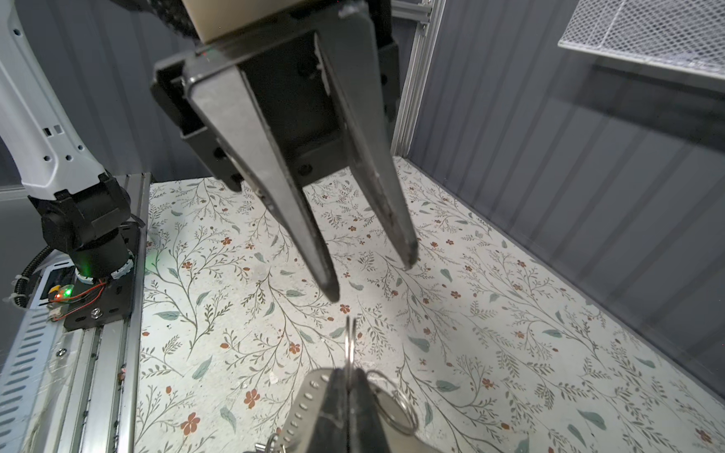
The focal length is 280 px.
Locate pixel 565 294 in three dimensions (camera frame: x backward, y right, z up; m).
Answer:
(-0.543, 0.380, -0.120)

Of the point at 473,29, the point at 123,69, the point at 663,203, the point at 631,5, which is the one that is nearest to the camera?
the point at 631,5

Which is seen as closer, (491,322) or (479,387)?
(479,387)

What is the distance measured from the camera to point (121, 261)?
40.6cm

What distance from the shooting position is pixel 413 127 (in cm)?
92.9

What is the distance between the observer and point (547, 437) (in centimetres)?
34.6

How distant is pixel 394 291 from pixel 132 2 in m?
0.442

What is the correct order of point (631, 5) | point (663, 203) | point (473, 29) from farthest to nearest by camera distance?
1. point (473, 29)
2. point (663, 203)
3. point (631, 5)

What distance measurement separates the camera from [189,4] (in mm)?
105

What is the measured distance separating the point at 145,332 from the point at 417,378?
365mm

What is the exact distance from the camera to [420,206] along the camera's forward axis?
712 millimetres

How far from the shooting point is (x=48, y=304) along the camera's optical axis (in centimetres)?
35.1

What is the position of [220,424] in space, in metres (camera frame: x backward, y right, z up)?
(-0.298, -0.156, -0.202)

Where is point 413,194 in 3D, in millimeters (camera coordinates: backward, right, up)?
(-757, 134, 81)

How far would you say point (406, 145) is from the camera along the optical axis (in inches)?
38.04

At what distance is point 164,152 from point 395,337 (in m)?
0.649

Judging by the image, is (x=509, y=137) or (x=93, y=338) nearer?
(x=93, y=338)

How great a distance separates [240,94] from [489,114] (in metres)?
0.728

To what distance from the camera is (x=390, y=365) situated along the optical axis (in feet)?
1.249

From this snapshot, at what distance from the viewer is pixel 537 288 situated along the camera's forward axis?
1.795ft

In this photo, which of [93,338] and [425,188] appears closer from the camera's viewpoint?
[93,338]

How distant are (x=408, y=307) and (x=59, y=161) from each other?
1.616 ft

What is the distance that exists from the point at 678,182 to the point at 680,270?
131mm
